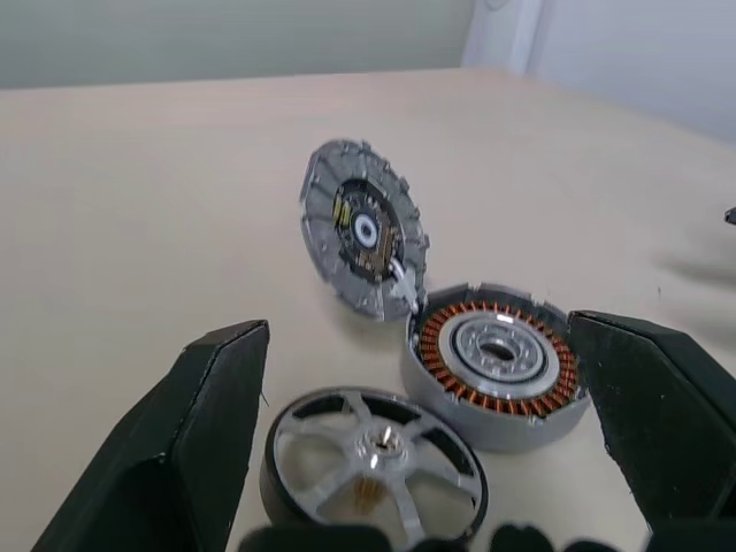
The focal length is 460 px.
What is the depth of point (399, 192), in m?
0.239
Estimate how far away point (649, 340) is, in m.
0.075
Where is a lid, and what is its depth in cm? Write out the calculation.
Position in the image: (366, 240)
Opposite edges: (328, 143), (398, 317)
Apparent size = sqrt((398 - 328)**2 + (317 - 143)**2) = 188 px
Real size ~ 8.5 cm
Distance from the camera = focal length * real size / apparent size = 460 * 8.5 / 188 = 20.8 cm
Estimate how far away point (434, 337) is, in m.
0.215
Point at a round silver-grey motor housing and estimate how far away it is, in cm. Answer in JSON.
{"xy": [489, 362], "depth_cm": 20.0}
